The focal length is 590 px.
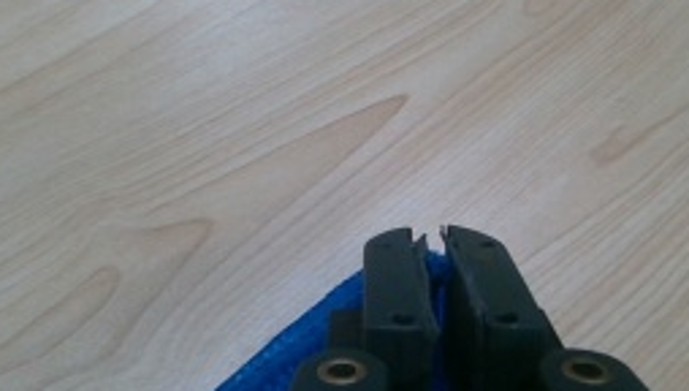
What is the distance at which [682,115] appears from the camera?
0.200 metres

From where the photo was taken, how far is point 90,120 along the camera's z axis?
0.538 feet

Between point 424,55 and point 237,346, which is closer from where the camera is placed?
point 237,346

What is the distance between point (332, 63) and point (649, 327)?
12.1 cm

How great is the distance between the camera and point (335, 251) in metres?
0.155

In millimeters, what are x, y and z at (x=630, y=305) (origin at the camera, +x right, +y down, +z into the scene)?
(80, 31, 160)

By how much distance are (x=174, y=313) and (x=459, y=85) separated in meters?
0.112

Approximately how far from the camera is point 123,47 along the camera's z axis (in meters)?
0.178

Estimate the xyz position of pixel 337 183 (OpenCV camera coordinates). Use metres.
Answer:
(-0.002, -0.003, 0.165)

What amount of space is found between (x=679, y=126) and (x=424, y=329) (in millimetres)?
164

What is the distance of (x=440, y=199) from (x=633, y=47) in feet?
0.347

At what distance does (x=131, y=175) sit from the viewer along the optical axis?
0.516 feet

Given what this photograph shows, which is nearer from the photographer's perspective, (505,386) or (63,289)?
(505,386)

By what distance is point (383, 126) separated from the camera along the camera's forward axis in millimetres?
178

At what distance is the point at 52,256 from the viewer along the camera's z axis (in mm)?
143

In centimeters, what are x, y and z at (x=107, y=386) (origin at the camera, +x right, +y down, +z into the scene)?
(-5.3, 4.3, 13.0)

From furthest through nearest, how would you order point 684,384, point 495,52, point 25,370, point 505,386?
point 495,52
point 684,384
point 25,370
point 505,386

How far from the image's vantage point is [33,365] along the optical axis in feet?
0.426

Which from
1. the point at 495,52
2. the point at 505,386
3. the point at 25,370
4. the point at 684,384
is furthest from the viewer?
the point at 495,52

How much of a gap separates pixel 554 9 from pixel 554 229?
0.093 metres

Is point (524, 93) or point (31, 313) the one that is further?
point (524, 93)

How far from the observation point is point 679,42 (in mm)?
220
